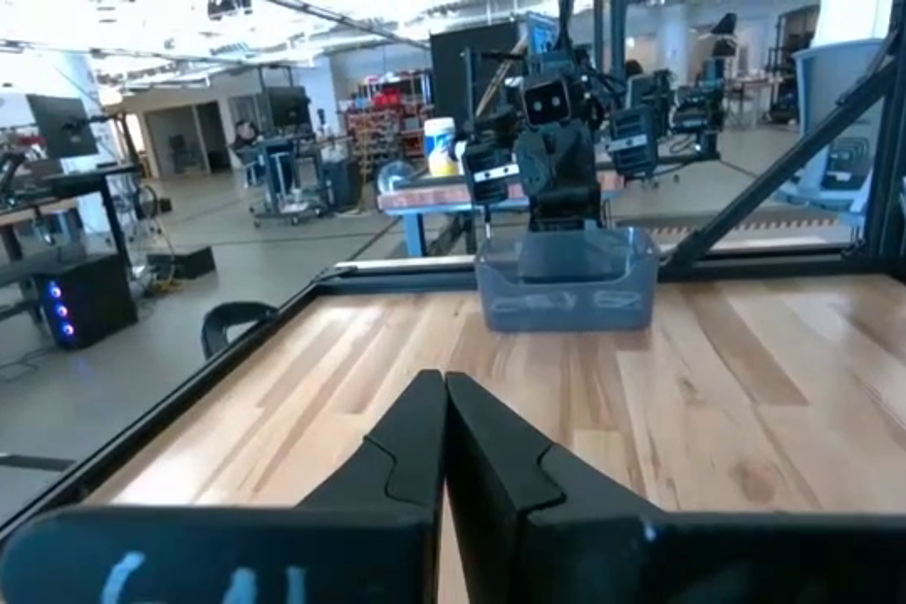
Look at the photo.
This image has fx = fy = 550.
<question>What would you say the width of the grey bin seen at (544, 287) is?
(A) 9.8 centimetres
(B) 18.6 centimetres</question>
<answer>B</answer>
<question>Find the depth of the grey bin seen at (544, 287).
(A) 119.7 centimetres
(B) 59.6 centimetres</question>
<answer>B</answer>
